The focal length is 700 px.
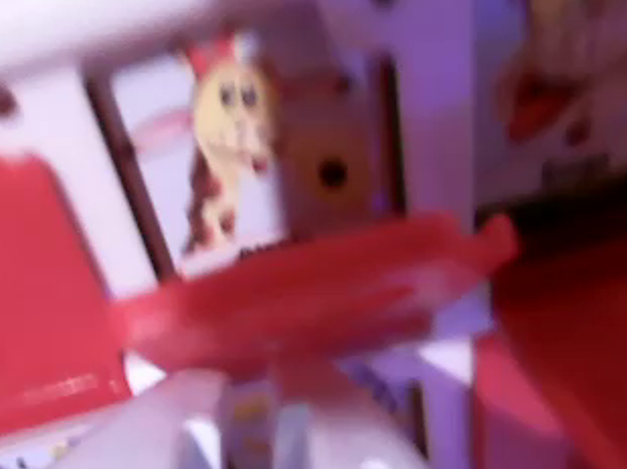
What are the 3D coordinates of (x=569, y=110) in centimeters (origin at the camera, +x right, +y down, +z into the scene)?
(2.3, -1.1, 7.3)

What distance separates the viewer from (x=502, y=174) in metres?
0.07

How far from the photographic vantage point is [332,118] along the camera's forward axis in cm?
6.7

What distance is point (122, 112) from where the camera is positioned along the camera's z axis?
2.40 inches

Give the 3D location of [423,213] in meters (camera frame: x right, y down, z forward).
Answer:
(0.010, -0.002, 0.069)

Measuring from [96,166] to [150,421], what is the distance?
0.02m

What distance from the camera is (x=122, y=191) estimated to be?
0.06 meters

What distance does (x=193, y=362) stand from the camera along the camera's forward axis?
70 mm

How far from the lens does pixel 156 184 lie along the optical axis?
0.07 metres

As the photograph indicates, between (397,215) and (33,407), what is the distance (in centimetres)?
4.2

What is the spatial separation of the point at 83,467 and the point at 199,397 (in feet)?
0.05

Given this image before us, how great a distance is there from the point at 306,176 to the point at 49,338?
30 millimetres

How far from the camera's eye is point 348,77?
6.6cm

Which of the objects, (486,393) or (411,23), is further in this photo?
(486,393)

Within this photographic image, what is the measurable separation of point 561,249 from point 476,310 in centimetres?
1.0

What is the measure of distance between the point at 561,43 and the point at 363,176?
0.02 metres

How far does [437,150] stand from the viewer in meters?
0.07

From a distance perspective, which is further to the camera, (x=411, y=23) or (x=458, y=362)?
(x=458, y=362)

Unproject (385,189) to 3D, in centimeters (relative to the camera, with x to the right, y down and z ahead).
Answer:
(0.7, -0.4, 7.3)

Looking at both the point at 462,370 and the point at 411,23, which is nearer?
the point at 411,23

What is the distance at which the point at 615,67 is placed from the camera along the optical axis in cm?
7.2
